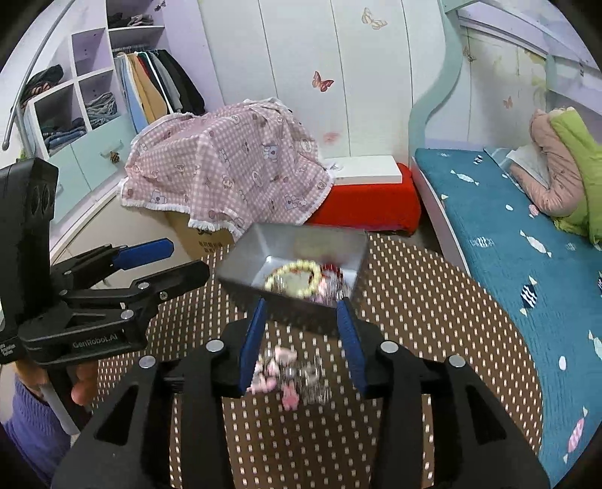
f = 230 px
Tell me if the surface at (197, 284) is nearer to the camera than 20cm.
yes
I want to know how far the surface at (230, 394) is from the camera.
6.2cm
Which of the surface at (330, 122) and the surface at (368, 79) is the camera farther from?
the surface at (330, 122)
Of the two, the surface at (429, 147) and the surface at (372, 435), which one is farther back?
the surface at (429, 147)
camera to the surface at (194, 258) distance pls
117.7cm
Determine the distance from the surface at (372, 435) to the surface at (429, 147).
149.9cm
